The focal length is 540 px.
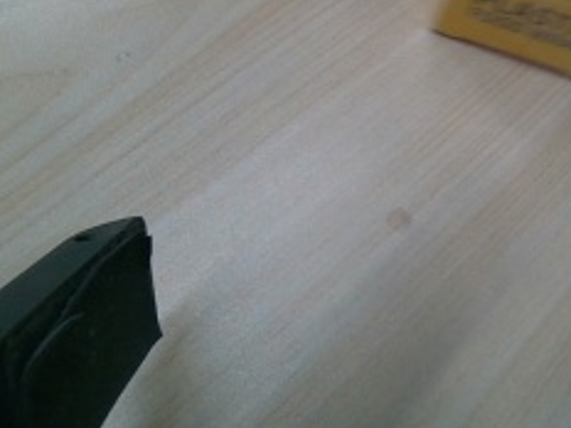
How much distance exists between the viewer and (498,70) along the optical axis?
0.156 metres

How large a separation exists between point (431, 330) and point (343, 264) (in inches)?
1.04

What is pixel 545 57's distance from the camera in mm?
154

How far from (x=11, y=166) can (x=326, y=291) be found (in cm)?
8.1

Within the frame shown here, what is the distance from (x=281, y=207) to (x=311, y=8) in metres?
0.066

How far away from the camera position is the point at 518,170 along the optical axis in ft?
0.468

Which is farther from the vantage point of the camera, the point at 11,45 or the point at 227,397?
the point at 11,45

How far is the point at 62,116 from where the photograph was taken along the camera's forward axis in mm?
140

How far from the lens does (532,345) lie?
125 mm

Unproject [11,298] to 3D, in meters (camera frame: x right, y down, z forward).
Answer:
(-0.033, 0.010, 0.069)

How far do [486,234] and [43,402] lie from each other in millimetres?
107

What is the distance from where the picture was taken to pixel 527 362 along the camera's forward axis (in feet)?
0.404

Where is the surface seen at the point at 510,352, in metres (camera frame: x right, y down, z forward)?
(0.054, 0.033, 0.124)

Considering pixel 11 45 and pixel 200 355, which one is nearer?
pixel 200 355

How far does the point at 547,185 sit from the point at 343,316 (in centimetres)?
6.9

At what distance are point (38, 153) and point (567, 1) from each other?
143mm

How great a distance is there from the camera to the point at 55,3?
0.154 metres

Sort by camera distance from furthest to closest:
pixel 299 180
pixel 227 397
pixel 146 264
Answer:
1. pixel 299 180
2. pixel 227 397
3. pixel 146 264

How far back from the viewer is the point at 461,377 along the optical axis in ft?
0.397

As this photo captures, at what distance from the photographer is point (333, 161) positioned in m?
0.140

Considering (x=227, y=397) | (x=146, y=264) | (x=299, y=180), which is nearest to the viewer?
(x=146, y=264)

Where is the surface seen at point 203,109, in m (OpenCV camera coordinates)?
(-0.021, -0.028, 0.144)
